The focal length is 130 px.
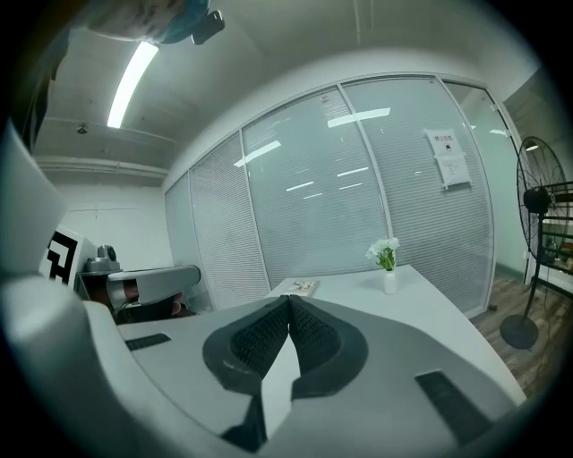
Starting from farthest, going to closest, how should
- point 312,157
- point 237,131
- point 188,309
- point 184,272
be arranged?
point 188,309 → point 237,131 → point 312,157 → point 184,272

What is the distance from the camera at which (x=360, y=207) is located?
88.9cm

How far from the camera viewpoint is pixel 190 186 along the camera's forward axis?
1.667 m

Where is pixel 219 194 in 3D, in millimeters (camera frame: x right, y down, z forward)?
(-781, -408, 1412)

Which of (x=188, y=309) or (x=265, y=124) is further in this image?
(x=188, y=309)

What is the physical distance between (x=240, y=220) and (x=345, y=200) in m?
0.985

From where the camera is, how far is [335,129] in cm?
89.1

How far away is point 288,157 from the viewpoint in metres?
1.064

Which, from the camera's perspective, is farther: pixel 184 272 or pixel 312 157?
pixel 312 157

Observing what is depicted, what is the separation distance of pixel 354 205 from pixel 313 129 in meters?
0.711

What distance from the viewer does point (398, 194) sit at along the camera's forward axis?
77.2cm

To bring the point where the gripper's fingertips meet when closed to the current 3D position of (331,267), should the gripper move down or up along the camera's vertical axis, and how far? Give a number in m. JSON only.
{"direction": "down", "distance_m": 0.234}

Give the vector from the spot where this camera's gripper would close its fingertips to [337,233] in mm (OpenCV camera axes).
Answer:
(369, -33, 865)

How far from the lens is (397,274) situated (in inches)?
27.22

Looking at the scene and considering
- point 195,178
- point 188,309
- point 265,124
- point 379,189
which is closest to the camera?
point 379,189

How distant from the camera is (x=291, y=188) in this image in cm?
108.0

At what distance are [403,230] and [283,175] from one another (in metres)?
1.019

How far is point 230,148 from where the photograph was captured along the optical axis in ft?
4.309

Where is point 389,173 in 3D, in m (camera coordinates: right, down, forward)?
(0.710, -0.405, 0.783)

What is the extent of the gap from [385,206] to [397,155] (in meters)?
0.399

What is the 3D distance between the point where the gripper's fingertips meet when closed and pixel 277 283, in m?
1.194

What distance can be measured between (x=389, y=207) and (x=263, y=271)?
3.897 ft

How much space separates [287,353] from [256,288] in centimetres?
102.2

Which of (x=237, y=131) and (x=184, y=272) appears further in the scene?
(x=237, y=131)

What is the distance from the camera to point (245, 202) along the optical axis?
4.174 feet

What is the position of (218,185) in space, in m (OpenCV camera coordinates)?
(-0.816, -0.519, 1.418)

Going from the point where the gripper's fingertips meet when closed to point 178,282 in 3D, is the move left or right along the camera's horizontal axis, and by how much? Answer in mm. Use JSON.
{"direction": "left", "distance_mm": 120}
